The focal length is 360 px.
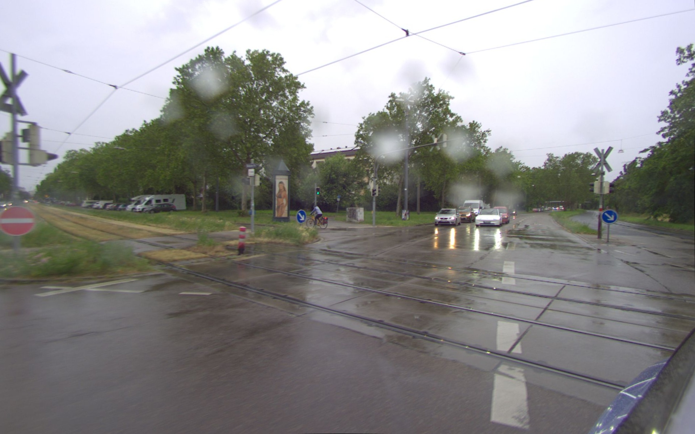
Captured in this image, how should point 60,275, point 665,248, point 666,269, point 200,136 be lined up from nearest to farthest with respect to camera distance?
point 60,275
point 666,269
point 665,248
point 200,136

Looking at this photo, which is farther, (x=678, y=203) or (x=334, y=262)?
(x=678, y=203)

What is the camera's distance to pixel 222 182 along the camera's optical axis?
188ft

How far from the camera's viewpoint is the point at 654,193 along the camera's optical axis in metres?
37.5

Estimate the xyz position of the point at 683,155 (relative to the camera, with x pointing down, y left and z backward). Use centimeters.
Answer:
(-480, -2970, -3135)

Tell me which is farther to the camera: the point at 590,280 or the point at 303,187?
the point at 303,187

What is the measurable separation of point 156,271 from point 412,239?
9.92 m

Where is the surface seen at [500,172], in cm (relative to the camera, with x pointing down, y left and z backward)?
(-619, -2522, -5765)

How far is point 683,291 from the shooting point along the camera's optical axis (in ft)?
21.5

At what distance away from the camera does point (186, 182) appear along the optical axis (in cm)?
6763

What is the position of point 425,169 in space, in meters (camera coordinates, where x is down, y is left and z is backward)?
(-4.89, -9.58, -41.56)

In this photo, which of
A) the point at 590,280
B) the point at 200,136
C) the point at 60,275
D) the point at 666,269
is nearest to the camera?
the point at 60,275

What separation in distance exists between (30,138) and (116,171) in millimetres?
64576

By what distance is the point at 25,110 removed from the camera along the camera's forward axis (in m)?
9.94

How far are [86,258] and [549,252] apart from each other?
40.4 feet

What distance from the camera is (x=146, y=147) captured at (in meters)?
61.2

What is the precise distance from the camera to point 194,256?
32.3 ft

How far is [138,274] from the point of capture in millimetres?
7835

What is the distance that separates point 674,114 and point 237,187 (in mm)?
51333

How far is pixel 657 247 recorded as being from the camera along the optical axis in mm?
13465

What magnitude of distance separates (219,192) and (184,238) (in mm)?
52103

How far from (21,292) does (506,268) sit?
9551 mm

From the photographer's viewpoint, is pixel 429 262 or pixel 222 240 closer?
pixel 429 262
